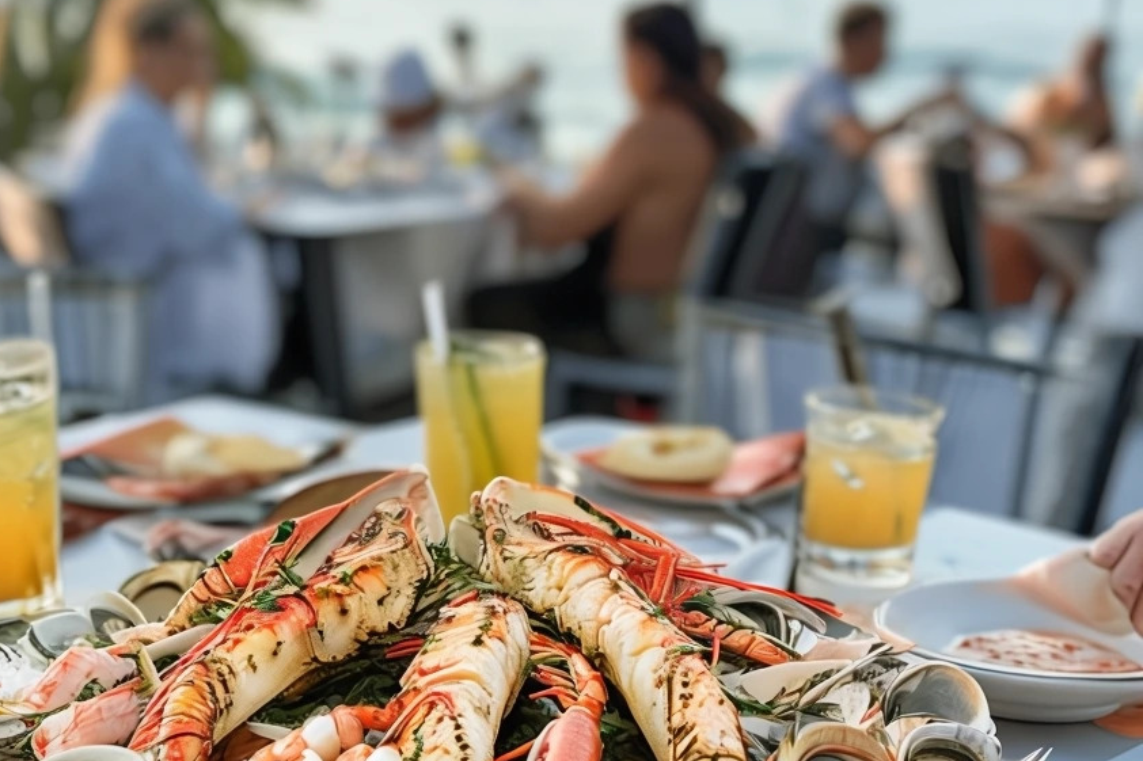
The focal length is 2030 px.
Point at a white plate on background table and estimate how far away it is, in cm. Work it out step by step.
Location: (618, 483)
Edges: (540, 442), (793, 491)
Span in the image = √((793 − 540)² + (491 − 442)²) = 258 px
Physical span ≈ 17.6 cm
Depth = focal length × physical span ÷ span in the image = 2030 × 17.6 ÷ 258 = 138.5 cm
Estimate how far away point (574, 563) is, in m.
0.920
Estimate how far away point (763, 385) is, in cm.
191.3
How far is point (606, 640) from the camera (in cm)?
88.5
